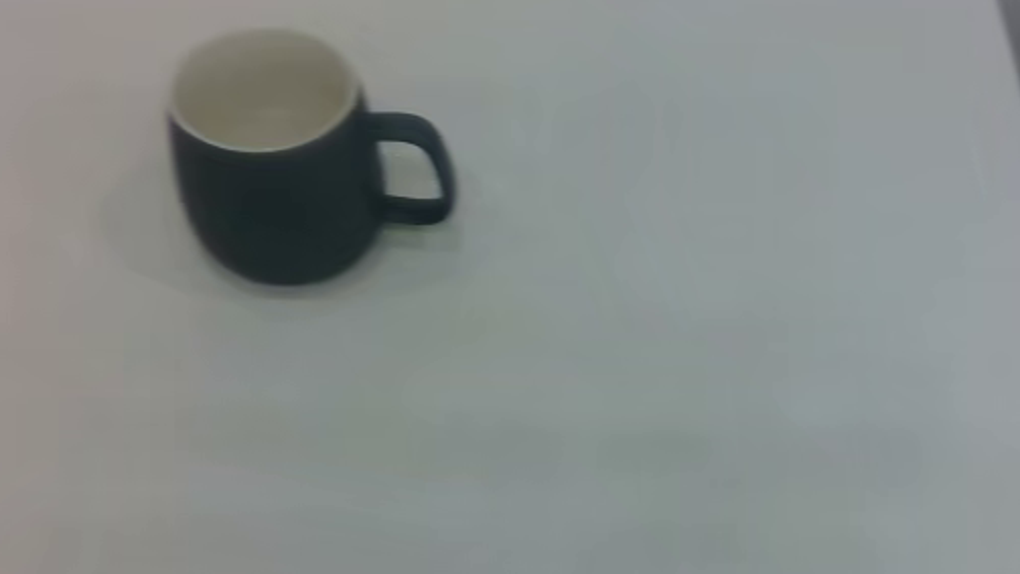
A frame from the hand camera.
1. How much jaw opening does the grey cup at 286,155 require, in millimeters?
98 millimeters
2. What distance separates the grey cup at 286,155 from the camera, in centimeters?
52.1 centimeters
